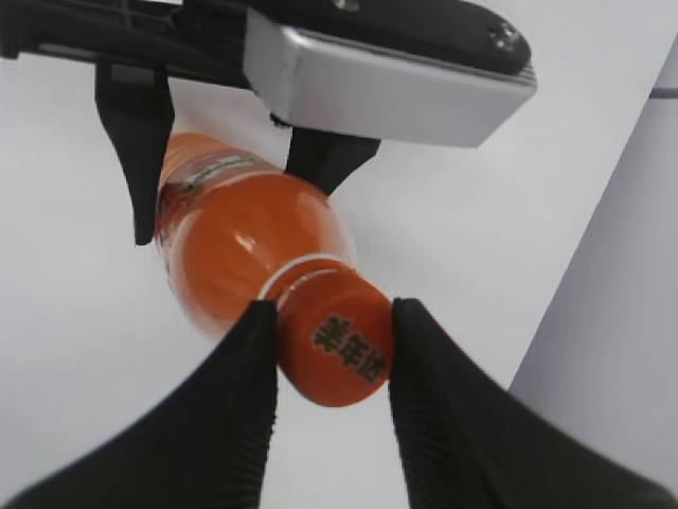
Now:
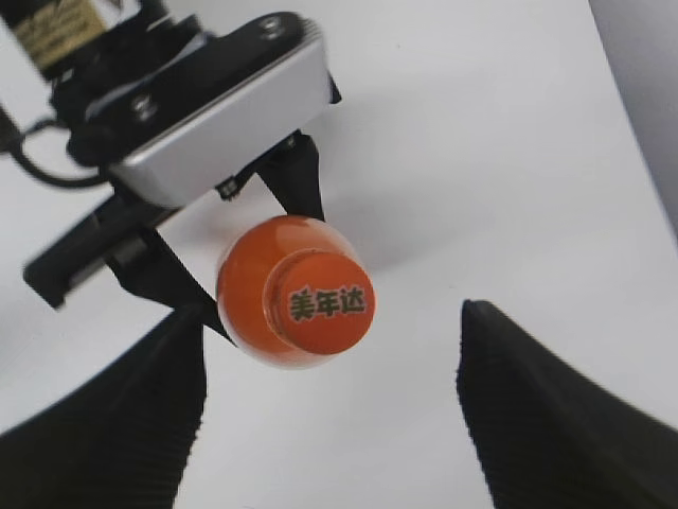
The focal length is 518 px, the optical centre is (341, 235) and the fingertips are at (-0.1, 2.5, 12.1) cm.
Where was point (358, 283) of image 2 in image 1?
[388, 351]
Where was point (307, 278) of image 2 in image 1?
[358, 313]
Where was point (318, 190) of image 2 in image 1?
[341, 181]
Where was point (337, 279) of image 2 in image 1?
[377, 337]
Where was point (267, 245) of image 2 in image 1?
[285, 206]
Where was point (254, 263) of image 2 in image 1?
[268, 217]
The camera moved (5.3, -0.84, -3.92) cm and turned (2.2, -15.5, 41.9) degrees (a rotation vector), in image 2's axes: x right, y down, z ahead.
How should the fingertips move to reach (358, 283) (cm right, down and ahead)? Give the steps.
Match in image 1: (388, 351)
Lens distortion: small
Corrected for the turn = (388, 351) rotated by (-2.2, 15.5, -41.9) degrees = (606, 262)
Parallax in x = 606 - 358 = 248 px
Pixels from centre = 606 - 341 = 265 px
Depth = (focal length · move right - pixels from centre · move ahead) / parallax = (518 · 5.3 - 265 · (-3.92)) / 248 = (2745.4 - (-1038.8)) / 248 = 3784.2 / 248 = 15.3 cm
Right of the camera = (x - centre x) · depth / focal length = (358 - 341) · 15.3 / 518 = 0.5 cm
Down from the camera = (y - centre y) · depth / focal length = (283 - 235) · 15.3 / 518 = 1.4 cm
From the fingertips = (right, down, depth) - fingertips = (0.5, 1.4, 15.3) - (-0.1, 2.5, 12.1) = (0.6, -1.1, 3.2) cm
Would the fingertips close on that exact spot? no
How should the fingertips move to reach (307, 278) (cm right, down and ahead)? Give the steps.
Match in image 1: (358, 313)
Lens distortion: small
Corrected for the turn = (358, 313) rotated by (-2.2, 15.5, -41.9) degrees = (550, 252)
Parallax in x = 550 - 307 = 243 px
Pixels from centre = 550 - 341 = 209 px
Depth = (focal length · move right - pixels from centre · move ahead) / parallax = (518 · 5.3 - 209 · (-3.92)) / 243 = (2745.4 - (-819.28)) / 243 = 3564.68 / 243 = 14.7 cm
Right of the camera = (x - centre x) · depth / focal length = (307 - 341) · 14.7 / 518 = -1.0 cm
Down from the camera = (y - centre y) · depth / focal length = (278 - 235) · 14.7 / 518 = 1.2 cm
From the fingertips = (right, down, depth) - fingertips = (-1.0, 1.2, 14.7) - (-0.1, 2.5, 12.1) = (-0.9, -1.3, 2.6) cm
Would the fingertips close on that exact spot? no
